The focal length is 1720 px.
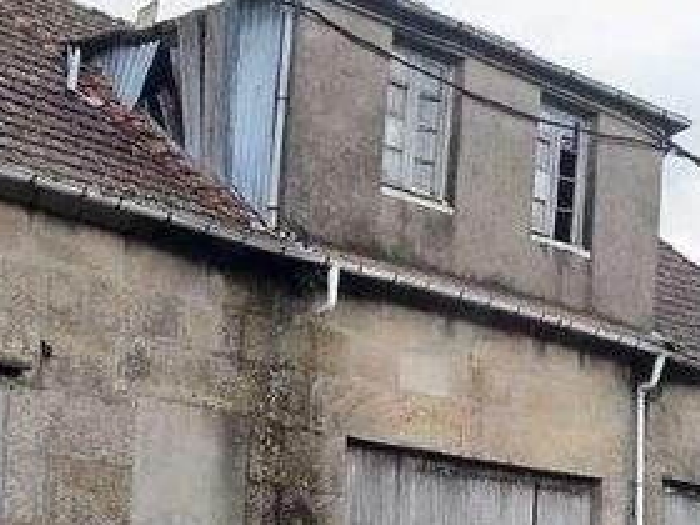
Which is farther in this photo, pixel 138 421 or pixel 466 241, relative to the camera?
pixel 466 241

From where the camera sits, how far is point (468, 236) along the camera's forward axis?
1698 centimetres

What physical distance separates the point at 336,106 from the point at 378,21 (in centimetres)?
108

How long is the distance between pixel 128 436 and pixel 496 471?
14.5ft

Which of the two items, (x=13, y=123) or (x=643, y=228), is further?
(x=643, y=228)

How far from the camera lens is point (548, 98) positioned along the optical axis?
18.2 meters

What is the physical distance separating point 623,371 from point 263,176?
16.4 feet

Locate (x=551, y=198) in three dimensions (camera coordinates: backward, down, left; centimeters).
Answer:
(-1825, -68, -214)

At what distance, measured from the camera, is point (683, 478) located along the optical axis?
18745mm

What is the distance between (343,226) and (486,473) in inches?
115

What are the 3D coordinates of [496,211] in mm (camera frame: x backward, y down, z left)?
(-17293, -513, -1475)

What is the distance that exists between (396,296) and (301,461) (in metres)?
1.93

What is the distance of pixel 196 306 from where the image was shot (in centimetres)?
1452

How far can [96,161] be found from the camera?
14.7 meters

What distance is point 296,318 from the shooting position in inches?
599

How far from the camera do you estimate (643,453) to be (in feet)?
59.7

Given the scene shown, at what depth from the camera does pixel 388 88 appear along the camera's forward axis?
16.6 m

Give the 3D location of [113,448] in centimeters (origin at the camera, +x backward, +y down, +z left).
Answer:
(-1376, 149, 188)

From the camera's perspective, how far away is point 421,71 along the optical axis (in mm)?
16705

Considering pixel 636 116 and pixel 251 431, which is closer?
pixel 251 431

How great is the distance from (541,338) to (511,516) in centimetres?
183
